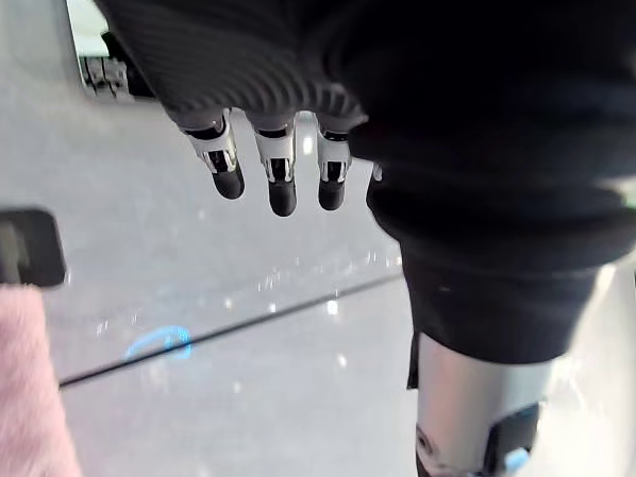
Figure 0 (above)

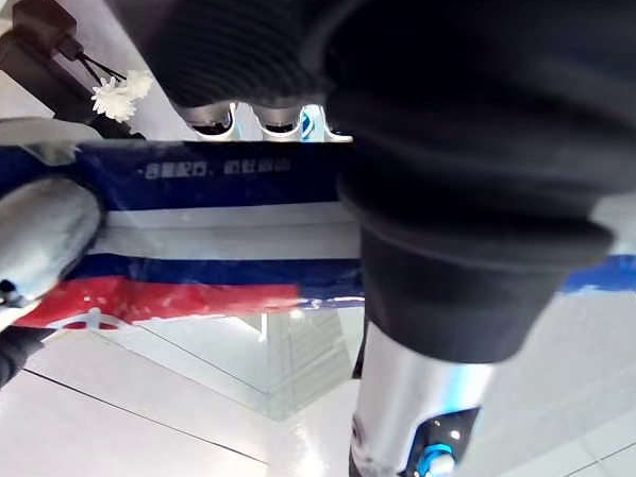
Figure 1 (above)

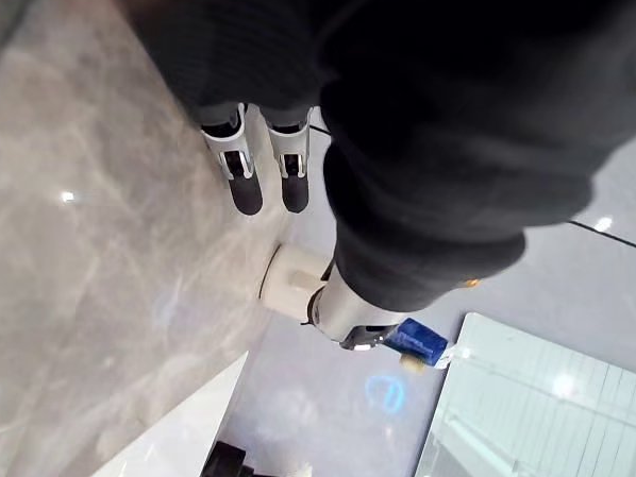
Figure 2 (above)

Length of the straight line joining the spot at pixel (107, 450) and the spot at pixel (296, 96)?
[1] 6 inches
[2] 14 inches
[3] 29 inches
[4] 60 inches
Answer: [1] 6 inches
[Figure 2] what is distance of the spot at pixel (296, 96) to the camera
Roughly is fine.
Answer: 3 inches.
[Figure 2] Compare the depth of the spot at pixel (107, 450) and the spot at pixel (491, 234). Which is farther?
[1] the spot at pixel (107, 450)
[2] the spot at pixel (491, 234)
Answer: [1] the spot at pixel (107, 450)
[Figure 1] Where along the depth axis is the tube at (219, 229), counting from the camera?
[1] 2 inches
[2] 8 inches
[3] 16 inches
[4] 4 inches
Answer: [4] 4 inches
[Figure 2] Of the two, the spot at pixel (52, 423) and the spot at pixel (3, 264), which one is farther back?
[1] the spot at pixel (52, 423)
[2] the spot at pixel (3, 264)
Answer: [1] the spot at pixel (52, 423)
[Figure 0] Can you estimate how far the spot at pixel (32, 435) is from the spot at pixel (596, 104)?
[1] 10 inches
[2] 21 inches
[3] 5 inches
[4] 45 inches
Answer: [1] 10 inches
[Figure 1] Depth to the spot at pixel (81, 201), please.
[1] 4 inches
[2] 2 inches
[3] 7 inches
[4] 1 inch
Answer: [1] 4 inches
